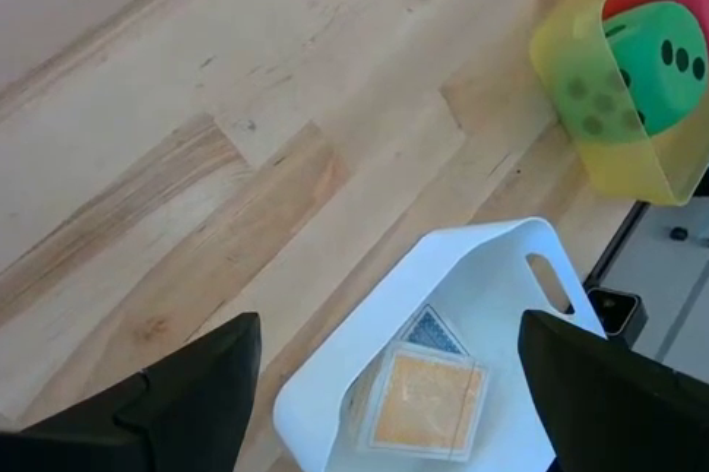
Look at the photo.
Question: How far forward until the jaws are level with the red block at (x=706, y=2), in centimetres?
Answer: 30.1 centimetres

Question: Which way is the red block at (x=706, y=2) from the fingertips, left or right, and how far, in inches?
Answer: Right: 10.1 inches

